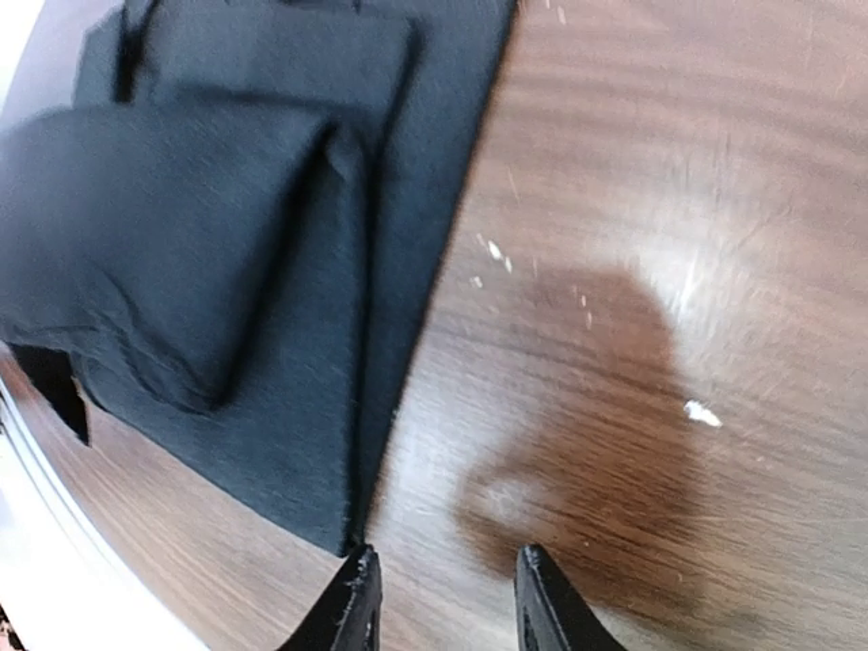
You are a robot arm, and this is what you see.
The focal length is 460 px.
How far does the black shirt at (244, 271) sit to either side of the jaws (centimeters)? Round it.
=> left: 6 cm
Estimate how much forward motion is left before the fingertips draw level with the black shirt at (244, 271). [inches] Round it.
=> approx. 2 in
